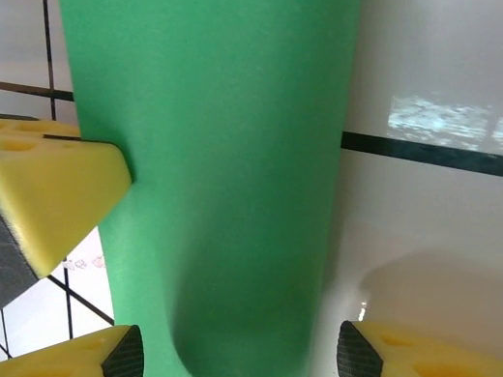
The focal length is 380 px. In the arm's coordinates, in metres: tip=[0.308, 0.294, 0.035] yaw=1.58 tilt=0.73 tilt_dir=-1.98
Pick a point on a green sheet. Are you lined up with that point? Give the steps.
Green sheet: at (211, 70)
Where the gripper would land if lowered straight down: (261, 328)
Error right in the picture ~ -0.007 m
Error up in the picture ~ 0.065 m
Picture right, in the arm's axes = (cos(yaw), sin(yaw)) = (cos(1.58), sin(1.58)) = (-0.009, 1.000)
Picture up, in the arm's axes = (-sin(yaw), cos(yaw)) = (-1.000, -0.009)
Move = error right * picture right + error up * picture up = -0.007 * (-0.009, 1.000) + 0.065 * (-1.000, -0.009) = (-0.065, -0.008) m
Target = tip + move = (0.308, 0.294) + (-0.065, -0.008) = (0.243, 0.286) m
Distance to move = sqrt((-0.065)**2 + (-0.008)**2) = 0.065 m
Lined up (within 0.02 m)? 0.065 >= 0.02, so no
